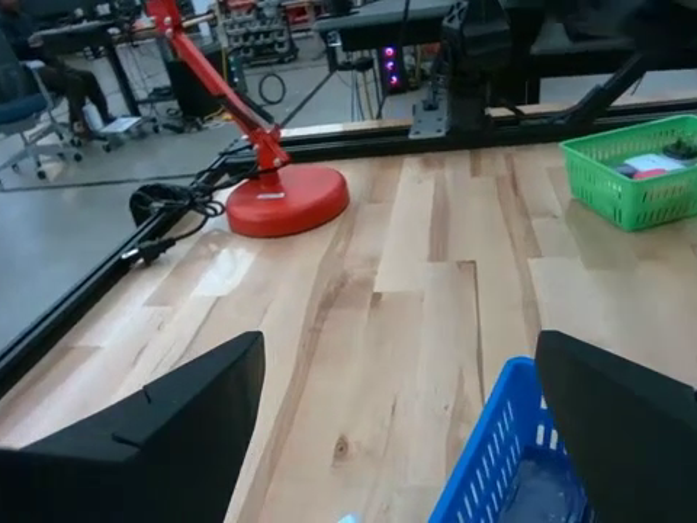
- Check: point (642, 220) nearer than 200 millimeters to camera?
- no
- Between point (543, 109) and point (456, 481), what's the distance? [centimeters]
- 62.2 centimeters
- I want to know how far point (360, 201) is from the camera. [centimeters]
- 56.2 centimeters
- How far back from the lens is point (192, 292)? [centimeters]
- 44.9 centimeters
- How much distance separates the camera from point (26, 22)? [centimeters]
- 369.8 centimeters
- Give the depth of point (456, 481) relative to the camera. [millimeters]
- 187 millimeters
